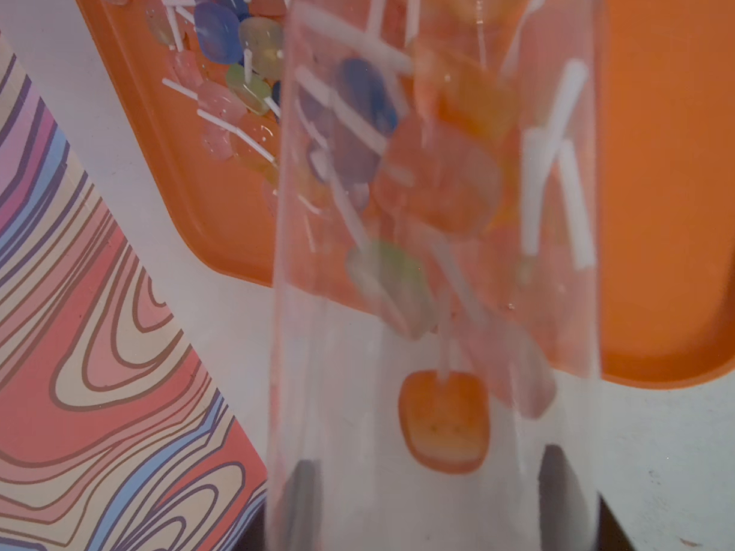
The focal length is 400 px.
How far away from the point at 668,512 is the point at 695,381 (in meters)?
0.087

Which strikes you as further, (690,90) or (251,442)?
(251,442)

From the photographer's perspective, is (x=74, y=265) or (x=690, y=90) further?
(x=74, y=265)

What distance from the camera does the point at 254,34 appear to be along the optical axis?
0.544 ft

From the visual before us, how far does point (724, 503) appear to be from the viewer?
0.515 feet

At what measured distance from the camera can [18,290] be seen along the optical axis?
1.233 ft

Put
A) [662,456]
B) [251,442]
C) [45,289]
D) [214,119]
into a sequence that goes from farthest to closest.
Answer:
[251,442]
[45,289]
[214,119]
[662,456]

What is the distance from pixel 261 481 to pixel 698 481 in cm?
47.9

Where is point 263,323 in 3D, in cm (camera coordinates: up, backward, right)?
(-3.2, -31.2, -7.6)

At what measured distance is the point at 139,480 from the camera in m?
0.437

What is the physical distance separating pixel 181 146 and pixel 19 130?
230 millimetres

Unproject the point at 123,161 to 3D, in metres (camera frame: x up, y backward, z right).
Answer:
(0.081, -0.317, -0.182)

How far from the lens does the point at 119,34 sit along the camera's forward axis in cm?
23.3

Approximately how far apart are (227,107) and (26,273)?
0.967 ft

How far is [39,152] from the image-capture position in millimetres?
384

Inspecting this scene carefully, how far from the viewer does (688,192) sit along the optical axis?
0.108 m

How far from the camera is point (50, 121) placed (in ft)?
1.271
